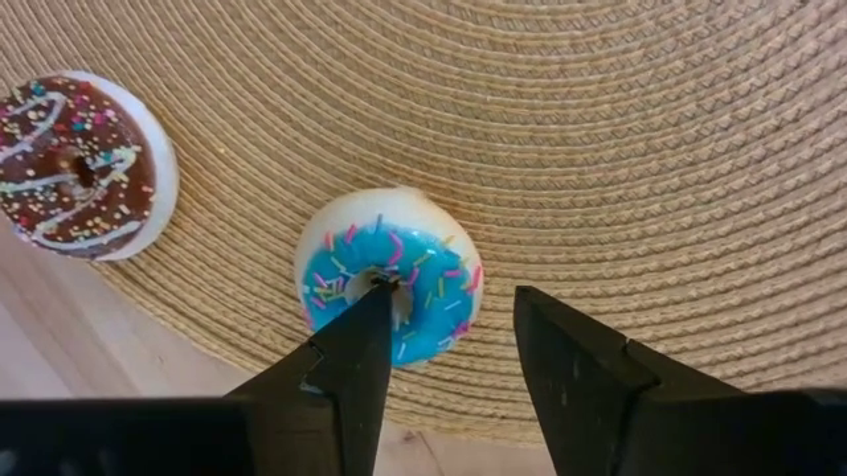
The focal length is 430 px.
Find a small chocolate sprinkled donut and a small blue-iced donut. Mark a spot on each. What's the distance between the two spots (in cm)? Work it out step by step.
Small chocolate sprinkled donut: pixel (82, 167), depth ≈ 11.2 cm
Small blue-iced donut: pixel (424, 304), depth ≈ 10.3 cm
Difference across the image ≈ 9.6 cm
Depth difference = 11.2 − 10.3 = 0.9 cm
Distance = √(difference across the image² + depth difference²) = √(9.6² + 0.9²) = 9.6 cm
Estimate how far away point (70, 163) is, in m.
0.111
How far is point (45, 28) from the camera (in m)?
0.114
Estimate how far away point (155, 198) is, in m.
0.108
